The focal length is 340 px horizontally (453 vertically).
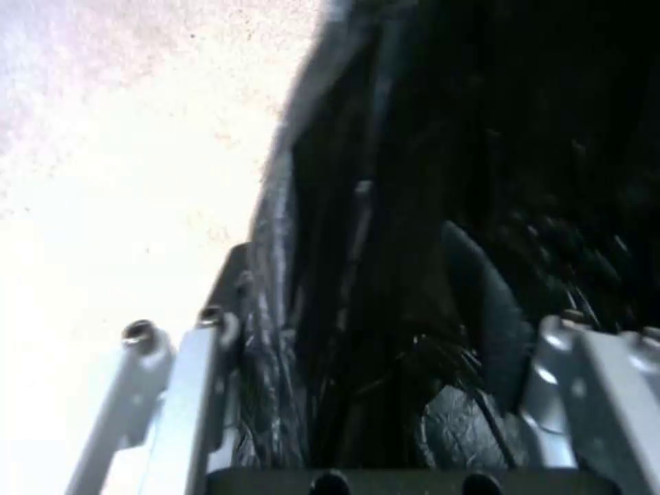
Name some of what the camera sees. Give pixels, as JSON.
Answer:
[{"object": "black bag liner", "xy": [425, 171]}]

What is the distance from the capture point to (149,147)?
37.8 centimetres

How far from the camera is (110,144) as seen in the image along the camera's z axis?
0.380 meters

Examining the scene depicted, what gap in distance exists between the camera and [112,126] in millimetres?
385
